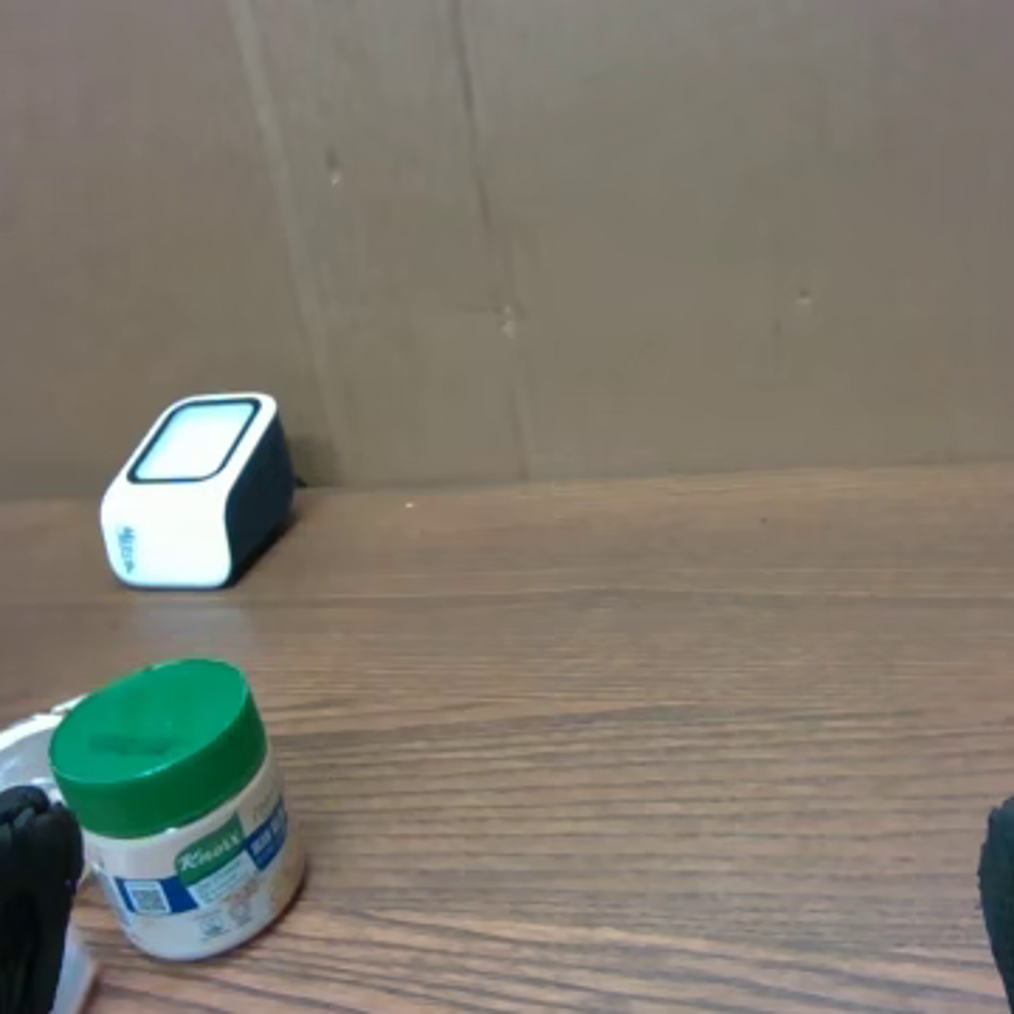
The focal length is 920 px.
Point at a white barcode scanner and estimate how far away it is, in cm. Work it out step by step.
Position in the image: (195, 508)
Edges: (108, 490), (291, 490)
Size in pixels = 291 - 108 = 183 px
True size ~ 11.5 cm
Distance = focal length * true size / size in pixels = 920 * 11.5 / 183 = 57.8 cm
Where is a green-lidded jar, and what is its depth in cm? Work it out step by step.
Position in the image: (156, 750)
Edges: (130, 674), (231, 943)
Size in pixels = sqrt((231 - 130)**2 + (943 - 674)**2) = 287 px
True size ~ 9.9 cm
Distance = focal length * true size / size in pixels = 920 * 9.9 / 287 = 31.7 cm
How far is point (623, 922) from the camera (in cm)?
30.7
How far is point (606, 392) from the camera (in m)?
0.630
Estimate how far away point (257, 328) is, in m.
0.667
